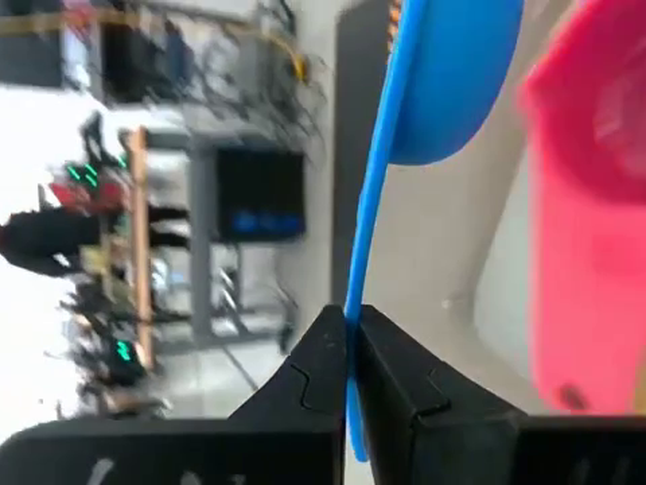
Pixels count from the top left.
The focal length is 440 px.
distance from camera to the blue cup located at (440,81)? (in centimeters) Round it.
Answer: Estimated at 8 centimeters.
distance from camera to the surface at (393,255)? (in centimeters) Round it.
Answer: Estimated at 20 centimeters.
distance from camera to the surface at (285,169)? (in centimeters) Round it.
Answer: Estimated at 217 centimeters.
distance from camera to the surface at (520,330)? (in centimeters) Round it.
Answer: Estimated at 21 centimeters.
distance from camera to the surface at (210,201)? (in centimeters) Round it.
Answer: Estimated at 218 centimeters.
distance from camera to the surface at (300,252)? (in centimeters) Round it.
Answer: Estimated at 232 centimeters.
